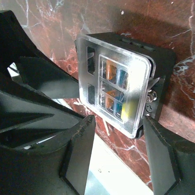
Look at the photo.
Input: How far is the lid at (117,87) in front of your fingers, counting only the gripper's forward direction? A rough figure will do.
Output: 2 centimeters.
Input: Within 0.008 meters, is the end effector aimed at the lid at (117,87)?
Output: no
